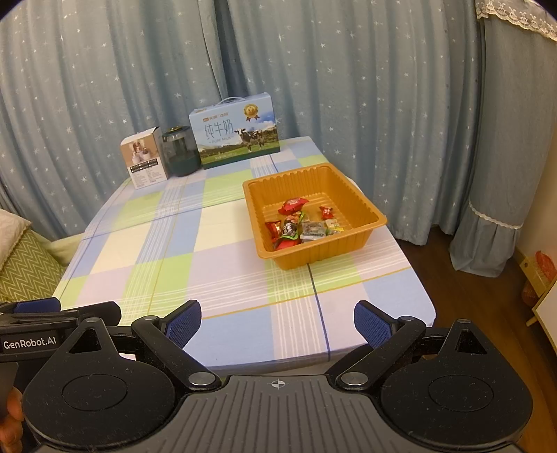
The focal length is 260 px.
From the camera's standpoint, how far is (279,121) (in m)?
0.989

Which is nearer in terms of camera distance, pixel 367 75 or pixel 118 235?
pixel 118 235

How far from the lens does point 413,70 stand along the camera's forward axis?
34.21 inches

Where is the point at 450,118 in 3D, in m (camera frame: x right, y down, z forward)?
(0.865, -0.610, 0.990)

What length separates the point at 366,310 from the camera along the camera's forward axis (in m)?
0.112

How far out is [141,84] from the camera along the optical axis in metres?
0.796

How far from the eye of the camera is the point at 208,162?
84.4 cm

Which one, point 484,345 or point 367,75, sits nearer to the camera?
point 484,345

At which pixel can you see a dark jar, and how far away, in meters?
[181, 151], 0.813 meters

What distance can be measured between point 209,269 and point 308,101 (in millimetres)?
811

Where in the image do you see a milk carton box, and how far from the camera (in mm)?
(235, 131), 797 mm

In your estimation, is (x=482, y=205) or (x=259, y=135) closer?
(x=259, y=135)

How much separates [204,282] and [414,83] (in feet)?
3.890

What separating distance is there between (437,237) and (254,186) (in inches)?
55.23

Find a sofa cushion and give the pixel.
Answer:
[21, 261]

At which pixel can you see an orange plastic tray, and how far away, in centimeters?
(362, 199), 45.7 centimeters

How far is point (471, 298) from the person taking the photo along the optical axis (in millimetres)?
1096

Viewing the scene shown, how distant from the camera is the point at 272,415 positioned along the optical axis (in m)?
0.045

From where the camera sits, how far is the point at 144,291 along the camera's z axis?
17.76 inches

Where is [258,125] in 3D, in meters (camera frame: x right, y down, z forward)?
(-0.064, -0.378, 0.798)

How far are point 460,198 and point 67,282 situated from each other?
1807 mm

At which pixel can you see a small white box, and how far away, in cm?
[144, 162], 79.9 cm
